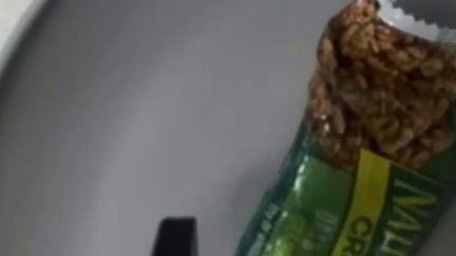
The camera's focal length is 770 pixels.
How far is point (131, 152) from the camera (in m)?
0.20
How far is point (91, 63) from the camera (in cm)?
19.2
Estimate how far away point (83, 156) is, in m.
0.20
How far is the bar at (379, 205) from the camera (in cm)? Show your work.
Real span ~ 4.0 cm
Opposite edges: (285, 159), (431, 231)
Span in the image = sqrt((431 - 285)**2 + (231 - 159)**2) = 163 px
Distance = focal length * real span / span in the image = 770 * 4.0 / 163 = 18.9 cm
